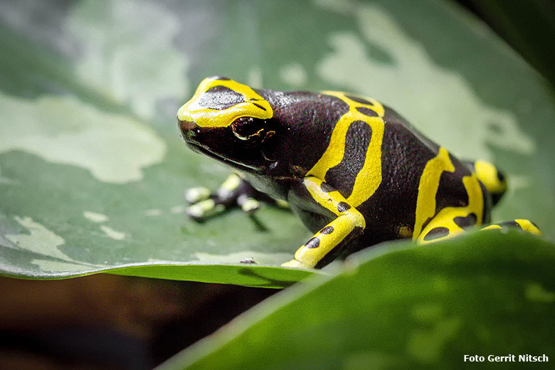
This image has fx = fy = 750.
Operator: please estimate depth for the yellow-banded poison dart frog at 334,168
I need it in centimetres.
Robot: 7.7 centimetres
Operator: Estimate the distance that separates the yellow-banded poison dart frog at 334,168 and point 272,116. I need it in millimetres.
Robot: 8 millimetres
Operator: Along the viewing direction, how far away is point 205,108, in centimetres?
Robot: 7.3 centimetres
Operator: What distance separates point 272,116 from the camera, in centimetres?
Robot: 7.4 centimetres
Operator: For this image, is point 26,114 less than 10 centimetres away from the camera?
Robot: yep
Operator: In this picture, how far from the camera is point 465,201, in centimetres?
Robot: 7.8 centimetres
